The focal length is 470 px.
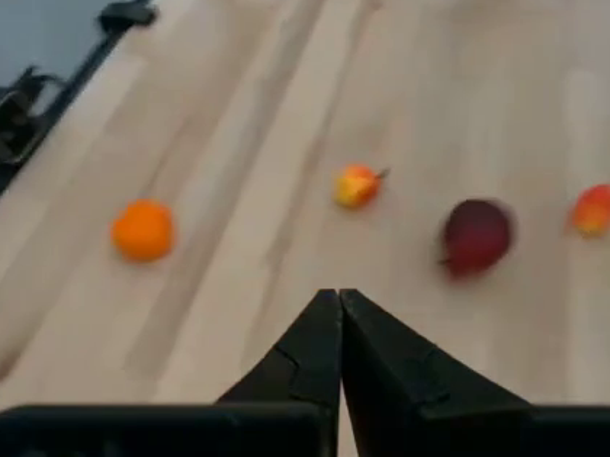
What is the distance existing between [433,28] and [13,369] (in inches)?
17.93

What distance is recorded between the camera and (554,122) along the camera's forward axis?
1.283 ft

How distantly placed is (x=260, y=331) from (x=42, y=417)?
0.892ft

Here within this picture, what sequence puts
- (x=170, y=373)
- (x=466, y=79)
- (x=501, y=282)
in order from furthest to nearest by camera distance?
1. (x=466, y=79)
2. (x=501, y=282)
3. (x=170, y=373)

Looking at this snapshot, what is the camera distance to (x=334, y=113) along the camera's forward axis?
0.40 metres

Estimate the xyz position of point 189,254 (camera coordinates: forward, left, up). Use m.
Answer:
(0.332, 0.082, -0.019)

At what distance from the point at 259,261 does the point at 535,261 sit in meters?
0.19

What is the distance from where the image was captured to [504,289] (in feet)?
1.03

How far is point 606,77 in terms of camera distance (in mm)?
419

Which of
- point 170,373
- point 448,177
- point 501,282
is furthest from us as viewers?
point 448,177

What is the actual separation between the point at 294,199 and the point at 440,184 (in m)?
0.11

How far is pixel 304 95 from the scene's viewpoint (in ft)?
1.37

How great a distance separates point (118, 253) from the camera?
13.17 inches

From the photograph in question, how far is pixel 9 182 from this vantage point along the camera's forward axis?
1.218ft

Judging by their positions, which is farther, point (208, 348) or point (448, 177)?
point (448, 177)

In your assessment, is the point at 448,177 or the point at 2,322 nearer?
the point at 2,322

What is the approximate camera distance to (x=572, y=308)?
11.99 inches

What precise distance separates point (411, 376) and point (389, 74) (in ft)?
1.32

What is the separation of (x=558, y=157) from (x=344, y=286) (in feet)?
0.67

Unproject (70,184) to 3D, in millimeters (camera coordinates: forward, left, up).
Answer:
(370, 188, 35)

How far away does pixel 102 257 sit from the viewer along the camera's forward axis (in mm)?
333

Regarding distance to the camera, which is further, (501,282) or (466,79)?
(466,79)

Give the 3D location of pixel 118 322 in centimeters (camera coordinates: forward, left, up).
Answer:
(30.6, 12.3, -6.2)
